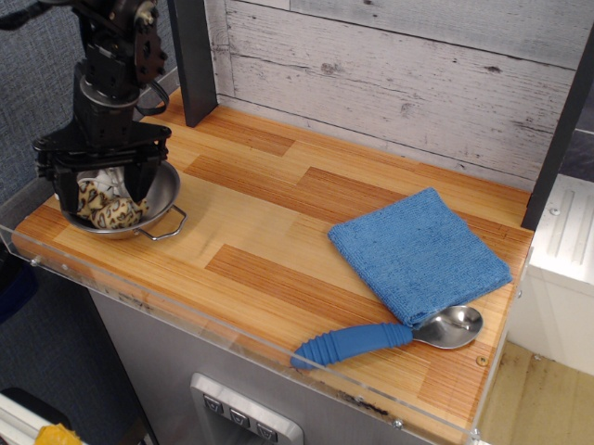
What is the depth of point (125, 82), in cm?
38.0
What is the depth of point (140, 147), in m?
0.454
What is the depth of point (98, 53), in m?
0.367
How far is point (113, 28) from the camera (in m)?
0.329
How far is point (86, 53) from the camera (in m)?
0.382
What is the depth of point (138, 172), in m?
0.458
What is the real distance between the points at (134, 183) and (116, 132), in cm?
6.8
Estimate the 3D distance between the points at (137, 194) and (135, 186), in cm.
0.6
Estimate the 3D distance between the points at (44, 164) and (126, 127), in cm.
6.5
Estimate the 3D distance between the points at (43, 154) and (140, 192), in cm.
8.8
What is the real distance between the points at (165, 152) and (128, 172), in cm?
4.0
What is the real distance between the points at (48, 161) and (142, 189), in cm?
7.9
